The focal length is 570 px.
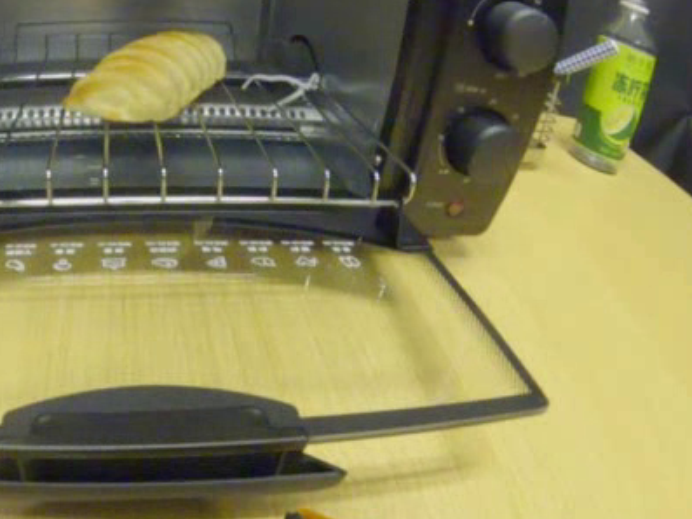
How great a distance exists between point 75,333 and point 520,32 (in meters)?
0.231

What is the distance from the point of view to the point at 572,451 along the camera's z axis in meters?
0.215

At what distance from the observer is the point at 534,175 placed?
0.452 metres

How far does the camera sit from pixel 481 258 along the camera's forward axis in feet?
1.046

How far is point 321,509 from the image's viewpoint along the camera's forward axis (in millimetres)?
168

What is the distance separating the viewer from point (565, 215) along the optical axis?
404mm

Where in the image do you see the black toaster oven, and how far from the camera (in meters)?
(487, 82), 0.236 meters

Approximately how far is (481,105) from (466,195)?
0.172 ft

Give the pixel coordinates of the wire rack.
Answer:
(129, 154)

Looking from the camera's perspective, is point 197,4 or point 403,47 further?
point 197,4

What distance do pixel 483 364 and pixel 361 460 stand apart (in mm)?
84

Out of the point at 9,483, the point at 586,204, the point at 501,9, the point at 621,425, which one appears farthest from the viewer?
the point at 586,204

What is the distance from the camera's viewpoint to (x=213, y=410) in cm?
13.6

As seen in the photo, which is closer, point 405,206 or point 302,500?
point 302,500

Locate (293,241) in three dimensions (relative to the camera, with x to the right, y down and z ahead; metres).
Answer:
(-0.026, -0.011, 0.289)

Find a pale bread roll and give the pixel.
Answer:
(145, 75)

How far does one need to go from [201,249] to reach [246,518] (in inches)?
5.93

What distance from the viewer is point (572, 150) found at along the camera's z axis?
0.525m

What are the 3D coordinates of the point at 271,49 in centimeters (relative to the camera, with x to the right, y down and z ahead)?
(-4.1, -16.8, 37.6)

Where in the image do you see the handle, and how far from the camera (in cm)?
(149, 424), 12.6 cm

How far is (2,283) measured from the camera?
215 millimetres

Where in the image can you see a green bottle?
[612,93]
